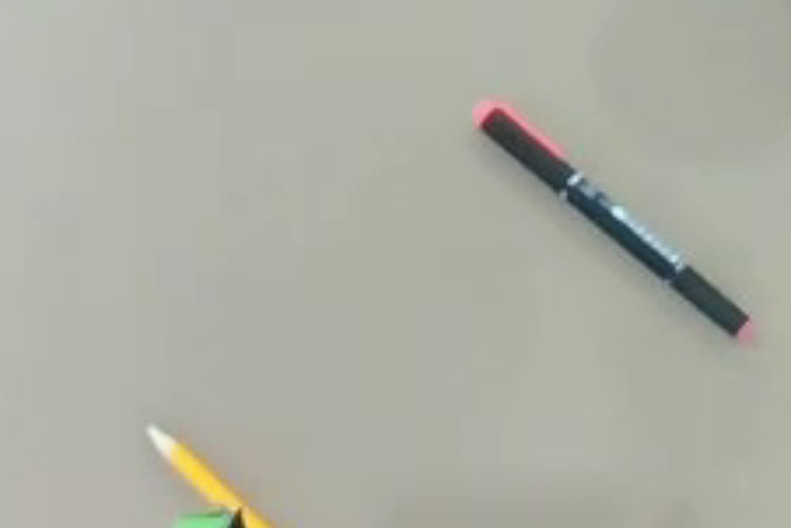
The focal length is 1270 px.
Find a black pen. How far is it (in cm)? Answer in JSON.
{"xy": [495, 117], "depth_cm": 49.2}
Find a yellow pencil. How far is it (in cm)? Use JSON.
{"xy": [176, 452], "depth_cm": 45.3}
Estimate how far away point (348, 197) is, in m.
0.491
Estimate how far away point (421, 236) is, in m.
0.486
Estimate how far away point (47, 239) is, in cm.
48.7
